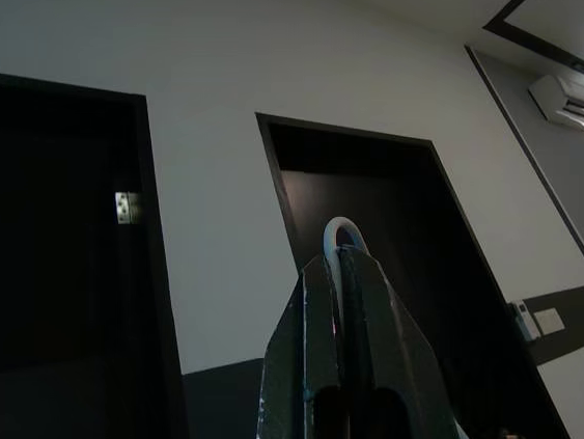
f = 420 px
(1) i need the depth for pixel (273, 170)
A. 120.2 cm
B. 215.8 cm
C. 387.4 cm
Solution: A. 120.2 cm
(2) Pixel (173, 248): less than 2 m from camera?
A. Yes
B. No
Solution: A. Yes
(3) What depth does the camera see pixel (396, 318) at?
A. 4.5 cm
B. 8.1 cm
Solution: B. 8.1 cm
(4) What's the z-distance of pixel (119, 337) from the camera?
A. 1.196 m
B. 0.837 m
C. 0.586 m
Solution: B. 0.837 m
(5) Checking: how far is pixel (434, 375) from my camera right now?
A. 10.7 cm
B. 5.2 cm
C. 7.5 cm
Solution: C. 7.5 cm
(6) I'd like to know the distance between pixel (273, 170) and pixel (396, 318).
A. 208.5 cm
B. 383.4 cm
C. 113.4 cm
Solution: C. 113.4 cm
